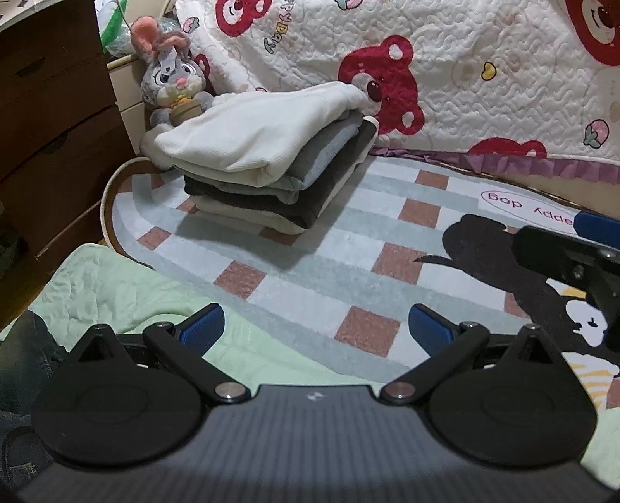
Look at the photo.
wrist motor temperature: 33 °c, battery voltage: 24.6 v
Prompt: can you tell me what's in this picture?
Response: a robot gripper is reaching over a bed-like surface with a checked cover, a stack of folded clothes or fabric, a plush bunny and a white quilted fabric with red bears on it.

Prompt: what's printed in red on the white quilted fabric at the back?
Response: red cartoon bears

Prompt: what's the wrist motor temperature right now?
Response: the wrist motor is at 33 °c.

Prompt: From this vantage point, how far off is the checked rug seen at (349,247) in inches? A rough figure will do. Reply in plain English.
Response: Estimated at 18 inches.

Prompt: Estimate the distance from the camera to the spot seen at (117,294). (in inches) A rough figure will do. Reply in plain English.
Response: About 15 inches from the camera.

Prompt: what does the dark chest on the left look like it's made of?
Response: it looks like it's made of dark brown wood.

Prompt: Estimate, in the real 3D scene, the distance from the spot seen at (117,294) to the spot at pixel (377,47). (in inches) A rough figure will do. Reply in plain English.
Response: Around 29 inches.

